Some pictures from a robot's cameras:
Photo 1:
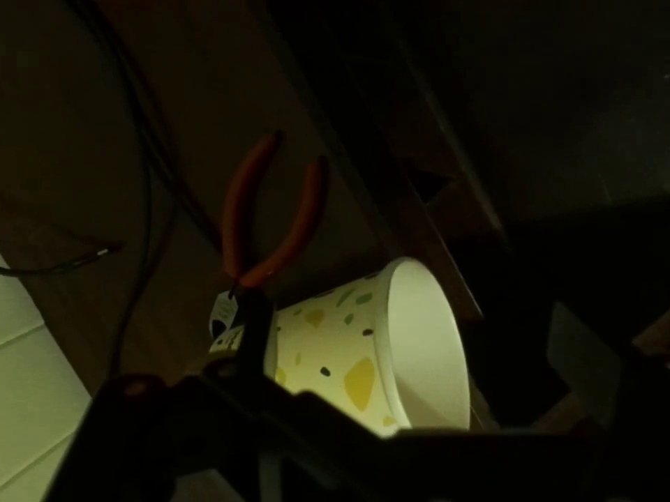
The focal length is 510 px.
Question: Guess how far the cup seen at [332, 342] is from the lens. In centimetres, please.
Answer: 21.8

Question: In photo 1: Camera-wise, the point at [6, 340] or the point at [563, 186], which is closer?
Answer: point at [6, 340]

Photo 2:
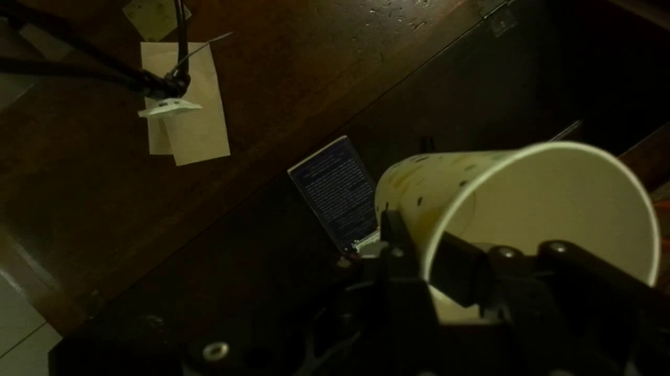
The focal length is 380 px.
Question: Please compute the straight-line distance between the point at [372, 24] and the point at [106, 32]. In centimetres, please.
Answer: 39.6

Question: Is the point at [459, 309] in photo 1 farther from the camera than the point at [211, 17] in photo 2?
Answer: No

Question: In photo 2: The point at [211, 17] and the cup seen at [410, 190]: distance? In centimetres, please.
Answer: 52.4

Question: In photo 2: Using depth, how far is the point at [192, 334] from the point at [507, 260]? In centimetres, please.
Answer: 65.4

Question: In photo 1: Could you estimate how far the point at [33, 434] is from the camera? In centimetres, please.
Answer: 35.9

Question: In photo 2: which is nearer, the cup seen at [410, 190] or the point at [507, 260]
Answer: point at [507, 260]

